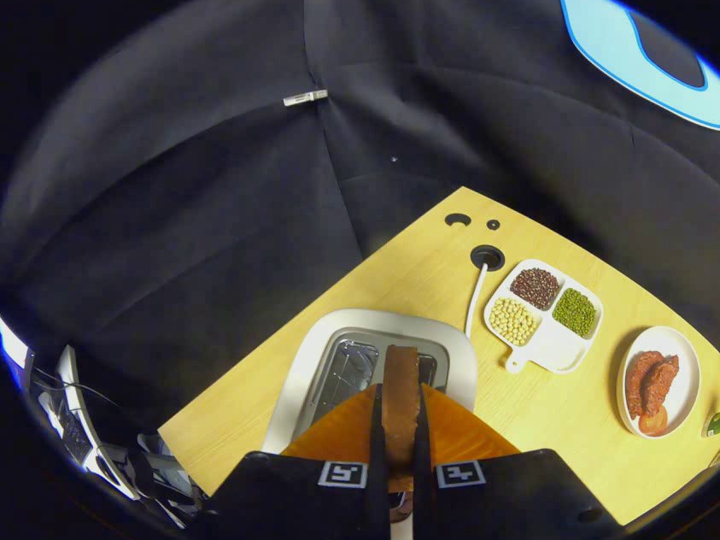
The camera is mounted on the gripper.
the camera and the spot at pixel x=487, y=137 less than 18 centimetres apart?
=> No
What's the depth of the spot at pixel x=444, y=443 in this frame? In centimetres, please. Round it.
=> 8 centimetres
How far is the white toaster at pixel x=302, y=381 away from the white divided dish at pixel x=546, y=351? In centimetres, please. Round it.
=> 30 centimetres
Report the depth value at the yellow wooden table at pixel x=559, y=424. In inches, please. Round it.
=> 9 inches
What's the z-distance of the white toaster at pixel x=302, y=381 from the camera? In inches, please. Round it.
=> 7 inches
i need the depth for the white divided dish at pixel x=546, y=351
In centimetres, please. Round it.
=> 29 centimetres
